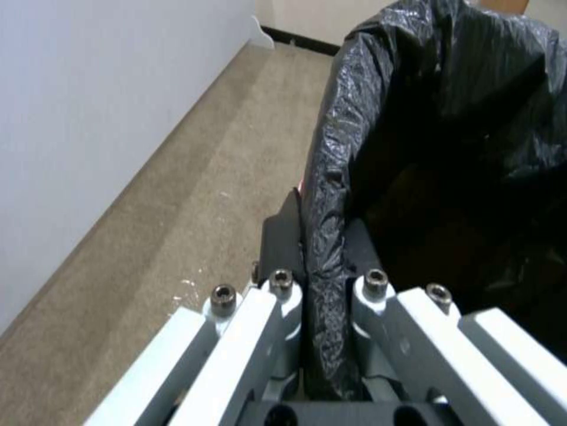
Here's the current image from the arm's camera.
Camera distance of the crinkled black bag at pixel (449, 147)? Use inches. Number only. 6.8
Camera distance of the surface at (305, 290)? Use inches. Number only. 3.8
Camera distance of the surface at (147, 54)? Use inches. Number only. 26.3
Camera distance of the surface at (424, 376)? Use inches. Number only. 2.7
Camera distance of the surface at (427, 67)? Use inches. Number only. 5.5
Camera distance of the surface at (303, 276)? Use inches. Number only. 3.8
